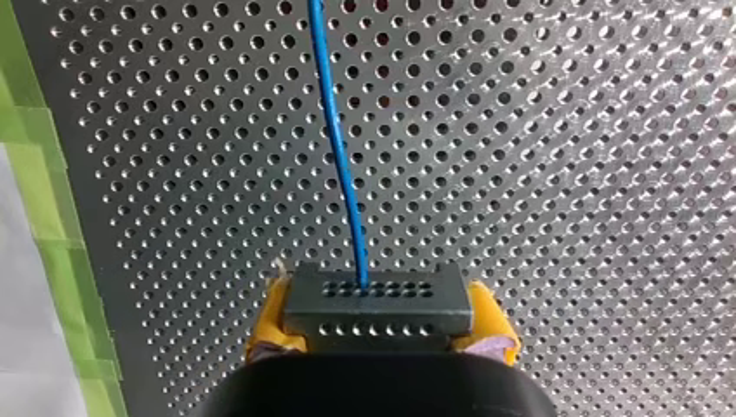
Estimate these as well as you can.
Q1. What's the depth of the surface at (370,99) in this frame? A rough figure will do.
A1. 35 centimetres

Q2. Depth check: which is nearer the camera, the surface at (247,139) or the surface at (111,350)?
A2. the surface at (247,139)

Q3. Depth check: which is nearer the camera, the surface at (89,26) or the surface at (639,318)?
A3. the surface at (89,26)

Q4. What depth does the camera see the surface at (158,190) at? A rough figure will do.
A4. 39 centimetres

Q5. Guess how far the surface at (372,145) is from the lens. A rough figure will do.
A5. 37 centimetres

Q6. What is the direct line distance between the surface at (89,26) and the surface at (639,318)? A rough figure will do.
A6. 46 centimetres

